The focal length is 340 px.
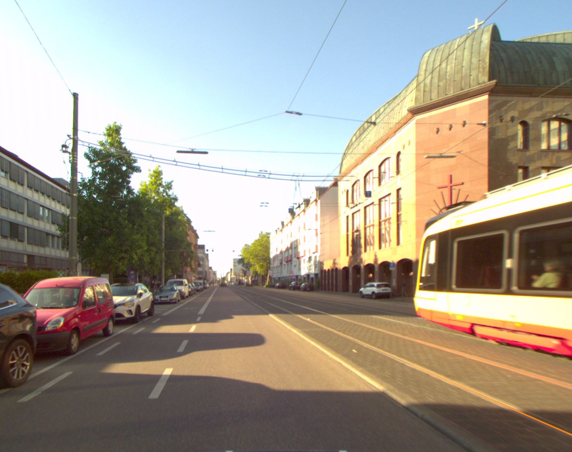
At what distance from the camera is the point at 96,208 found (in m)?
24.5

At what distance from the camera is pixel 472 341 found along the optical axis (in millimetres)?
9024

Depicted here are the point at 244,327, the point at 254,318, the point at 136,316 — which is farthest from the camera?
the point at 254,318

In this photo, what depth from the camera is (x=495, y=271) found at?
8341 millimetres

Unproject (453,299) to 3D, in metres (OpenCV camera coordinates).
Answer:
(4.05, 1.90, 9.00)

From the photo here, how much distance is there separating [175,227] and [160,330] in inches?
1410

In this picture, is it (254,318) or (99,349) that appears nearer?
(99,349)

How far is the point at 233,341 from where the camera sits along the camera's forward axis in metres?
8.57

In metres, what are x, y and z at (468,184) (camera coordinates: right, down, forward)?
(13.66, -2.87, 29.91)

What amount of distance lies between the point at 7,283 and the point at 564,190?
1007 inches

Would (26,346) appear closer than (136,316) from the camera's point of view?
Yes

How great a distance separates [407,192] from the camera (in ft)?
111

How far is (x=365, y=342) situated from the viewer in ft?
27.6

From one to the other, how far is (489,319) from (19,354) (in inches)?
356

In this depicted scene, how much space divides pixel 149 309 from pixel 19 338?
32.8 feet

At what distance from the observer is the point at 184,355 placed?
707cm

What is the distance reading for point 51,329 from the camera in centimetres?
606

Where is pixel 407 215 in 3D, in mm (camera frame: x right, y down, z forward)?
(10504, -605, 33182)

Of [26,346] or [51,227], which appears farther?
[51,227]

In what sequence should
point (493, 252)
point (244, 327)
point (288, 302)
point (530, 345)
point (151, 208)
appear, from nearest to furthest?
point (530, 345), point (493, 252), point (244, 327), point (288, 302), point (151, 208)

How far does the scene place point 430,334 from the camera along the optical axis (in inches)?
392

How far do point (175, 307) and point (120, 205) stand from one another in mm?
11092

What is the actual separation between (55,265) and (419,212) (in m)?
44.6
